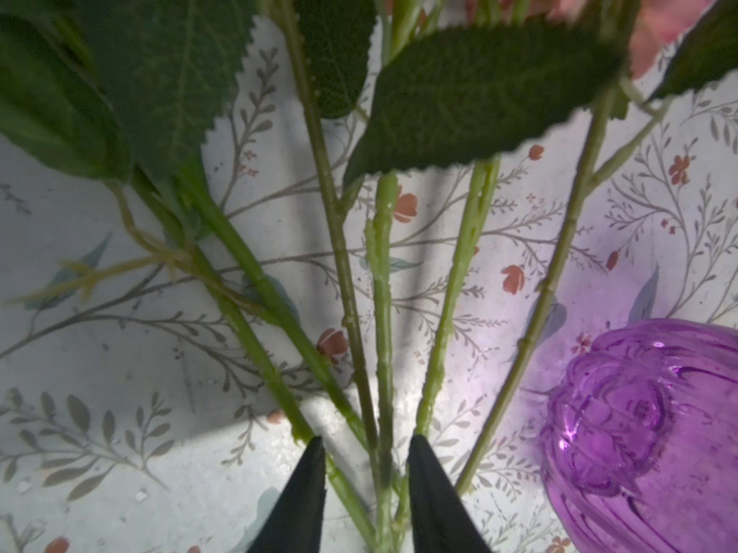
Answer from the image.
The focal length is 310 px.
In your own frame, how far and which ways do you need to move to touch the purple vase?
A: 11.6 cm right, 1.1 cm up, 1.0 cm forward
B: 11.6 cm left, 1.1 cm up, 1.0 cm forward

A: 11.6 cm right, 1.1 cm up, 1.0 cm forward

